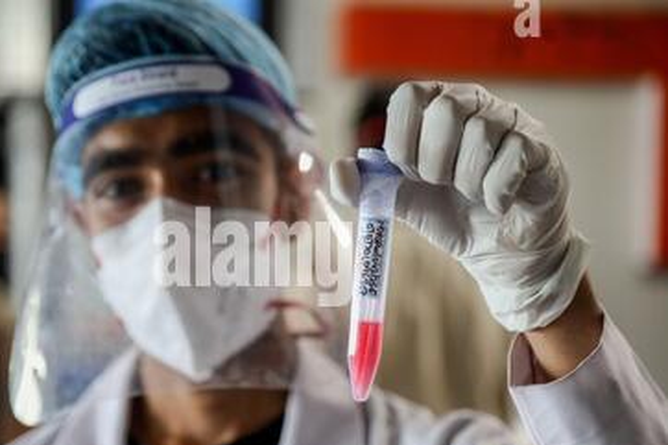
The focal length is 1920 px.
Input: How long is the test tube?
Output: 132 mm
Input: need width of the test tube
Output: 19 mm
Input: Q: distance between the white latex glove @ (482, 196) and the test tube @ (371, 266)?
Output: 68 mm
